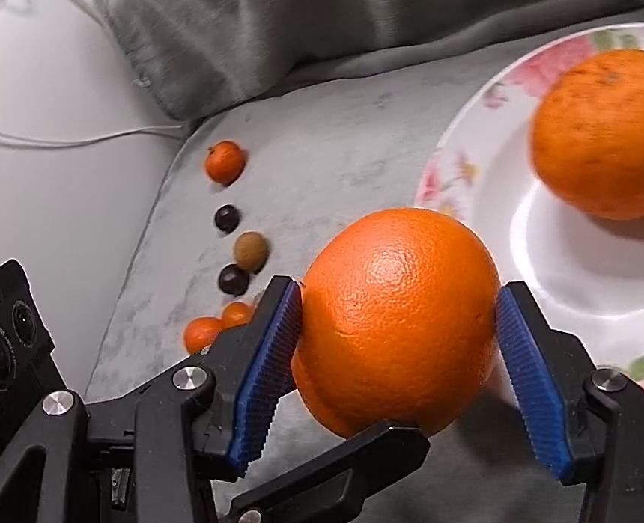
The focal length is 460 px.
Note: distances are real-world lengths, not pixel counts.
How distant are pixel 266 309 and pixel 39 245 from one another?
48.2 cm

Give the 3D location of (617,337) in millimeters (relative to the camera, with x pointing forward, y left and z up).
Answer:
(148, -109, -34)

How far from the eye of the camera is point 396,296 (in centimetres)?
11.3

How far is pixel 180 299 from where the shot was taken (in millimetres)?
412

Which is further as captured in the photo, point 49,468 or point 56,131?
point 56,131

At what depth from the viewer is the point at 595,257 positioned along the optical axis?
0.558 feet

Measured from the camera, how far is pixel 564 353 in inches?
3.19

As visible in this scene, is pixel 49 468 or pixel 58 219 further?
pixel 58 219

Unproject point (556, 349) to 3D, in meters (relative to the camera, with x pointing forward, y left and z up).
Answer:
(0.082, -0.045, -0.019)

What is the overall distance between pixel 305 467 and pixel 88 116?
519 millimetres

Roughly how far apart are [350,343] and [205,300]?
28.9cm

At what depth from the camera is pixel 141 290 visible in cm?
48.5

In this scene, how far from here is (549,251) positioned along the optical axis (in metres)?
0.19

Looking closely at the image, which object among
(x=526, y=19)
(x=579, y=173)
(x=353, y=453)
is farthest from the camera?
(x=526, y=19)

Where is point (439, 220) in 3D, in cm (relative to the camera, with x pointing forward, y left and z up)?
(13.0, -3.4, 1.2)

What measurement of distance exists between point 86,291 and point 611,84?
1.813ft

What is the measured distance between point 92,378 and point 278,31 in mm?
445

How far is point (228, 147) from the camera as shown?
0.42m

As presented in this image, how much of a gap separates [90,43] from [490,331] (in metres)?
0.56

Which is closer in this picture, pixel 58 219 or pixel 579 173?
pixel 579 173

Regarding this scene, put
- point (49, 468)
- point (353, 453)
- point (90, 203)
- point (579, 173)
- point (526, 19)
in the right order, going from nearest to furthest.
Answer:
1. point (49, 468)
2. point (353, 453)
3. point (579, 173)
4. point (526, 19)
5. point (90, 203)

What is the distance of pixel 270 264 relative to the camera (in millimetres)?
338

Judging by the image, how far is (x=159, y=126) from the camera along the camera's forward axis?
549mm
